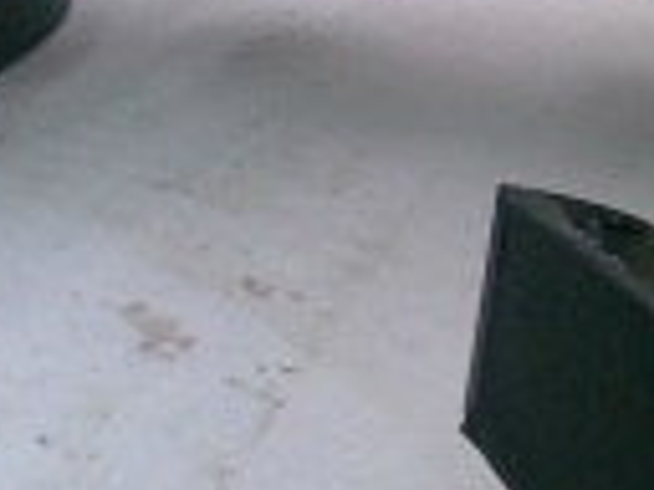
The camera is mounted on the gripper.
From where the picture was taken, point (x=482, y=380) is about 0.120m away.
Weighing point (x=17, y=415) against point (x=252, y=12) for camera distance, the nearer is point (x=17, y=415).
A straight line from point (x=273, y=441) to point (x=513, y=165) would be 0.137m long.
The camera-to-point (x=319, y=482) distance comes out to 0.236m.
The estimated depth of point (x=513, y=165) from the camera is 0.347m.
